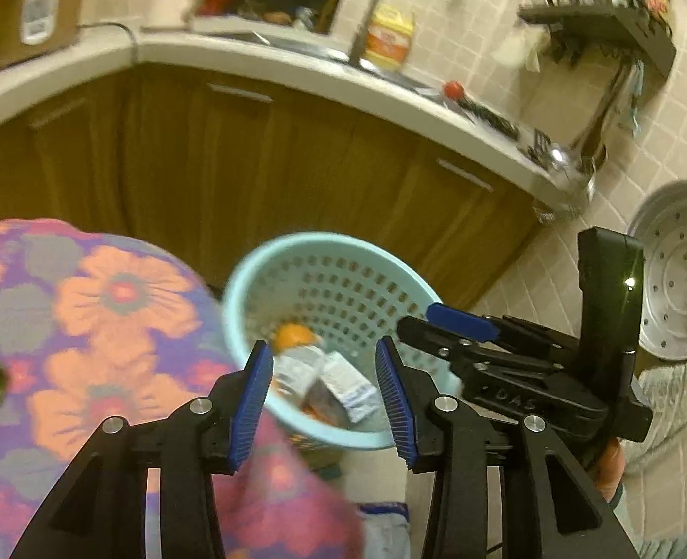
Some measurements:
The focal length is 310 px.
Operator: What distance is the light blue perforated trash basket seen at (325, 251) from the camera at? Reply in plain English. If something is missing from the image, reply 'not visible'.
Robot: The depth is 40.6 cm.
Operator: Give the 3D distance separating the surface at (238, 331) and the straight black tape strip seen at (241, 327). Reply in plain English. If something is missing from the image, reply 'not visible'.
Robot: not visible
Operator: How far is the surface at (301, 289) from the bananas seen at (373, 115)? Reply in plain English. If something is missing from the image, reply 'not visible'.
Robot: not visible
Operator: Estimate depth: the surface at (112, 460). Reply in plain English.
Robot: Maybe 4.9 cm.
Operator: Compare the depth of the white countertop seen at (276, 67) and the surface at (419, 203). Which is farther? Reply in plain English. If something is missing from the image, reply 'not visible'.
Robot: The farther one is the surface at (419, 203).
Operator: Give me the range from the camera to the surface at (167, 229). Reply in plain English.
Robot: 79.6 cm, roughly.
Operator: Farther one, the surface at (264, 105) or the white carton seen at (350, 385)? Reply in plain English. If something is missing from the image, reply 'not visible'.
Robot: It's the surface at (264, 105).
